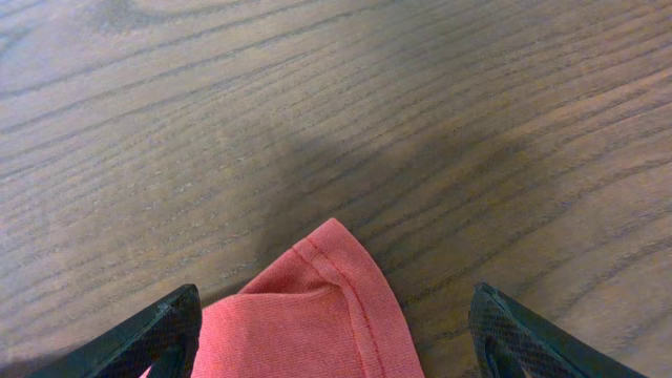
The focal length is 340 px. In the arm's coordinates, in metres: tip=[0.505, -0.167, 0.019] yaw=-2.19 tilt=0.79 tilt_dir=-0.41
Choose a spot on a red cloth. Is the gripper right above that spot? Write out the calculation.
Red cloth: pixel (311, 323)
Spot straight below the gripper: (347, 311)
Offset right in the image ≈ -0.013 m
Offset up in the image ≈ -0.004 m
Image right, in the arm's axes = (cos(yaw), sin(yaw)) = (cos(-2.19), sin(-2.19)) = (-0.580, -0.814)
Image up, in the arm's axes = (-sin(yaw), cos(yaw)) = (0.814, -0.580)
Move = offset right × image right + offset up × image up = -0.013 × (-0.580, -0.814) + (-0.004) × (0.814, -0.580) = (0.004, 0.013) m
New position = tip + move = (0.505, -0.167) + (0.004, 0.013) = (0.509, -0.154) m
Length of the move = √(0.004² + 0.013²) = 0.014 m
Lined up (within 0.02 m)? 0.014 < 0.02, so yes
